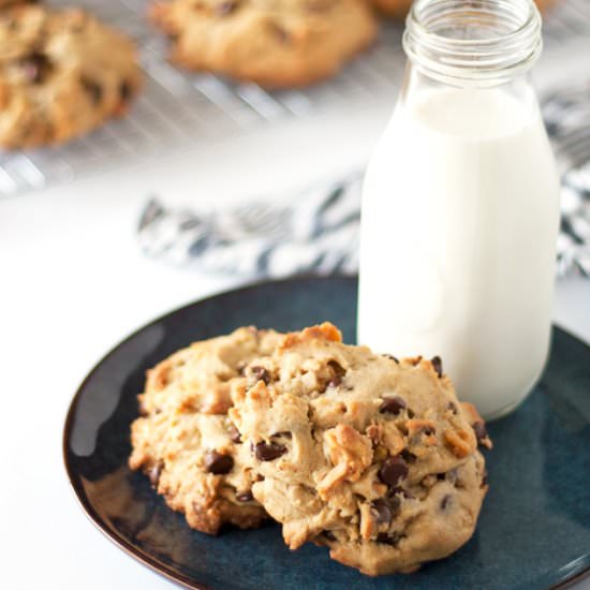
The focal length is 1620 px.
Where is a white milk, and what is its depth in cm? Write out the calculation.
Location: (461, 242)
Edge pixels: (455, 91), (484, 413)
Apparent size = √((484 - 455)² + (413 - 91)²) = 323 px
Physical size ≈ 10.5 cm
Depth = focal length · physical size / apparent size = 1620 · 10.5 / 323 = 52.7 cm
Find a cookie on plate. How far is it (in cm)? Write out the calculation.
Location: (360, 451)
Edge pixels: (247, 367), (470, 534)
Apparent size = √((470 - 247)² + (534 - 367)²) = 279 px
Physical size ≈ 8.2 cm
Depth = focal length · physical size / apparent size = 1620 · 8.2 / 279 = 47.6 cm
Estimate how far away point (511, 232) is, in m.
0.519
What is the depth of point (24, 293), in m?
0.659
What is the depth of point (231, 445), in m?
0.492
